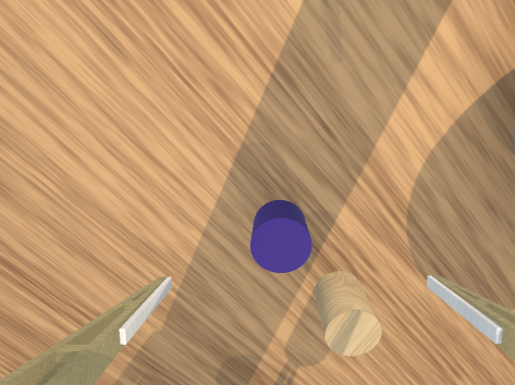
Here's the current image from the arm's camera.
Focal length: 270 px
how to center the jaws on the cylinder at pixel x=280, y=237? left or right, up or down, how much 0.007 metres to the left, 0.007 metres up
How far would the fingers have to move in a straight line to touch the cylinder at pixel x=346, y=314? 0.068 metres
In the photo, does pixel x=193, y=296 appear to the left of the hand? yes
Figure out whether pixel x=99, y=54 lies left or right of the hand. left
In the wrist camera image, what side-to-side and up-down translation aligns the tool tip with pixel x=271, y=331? 0.013 metres to the left, 0.086 metres down
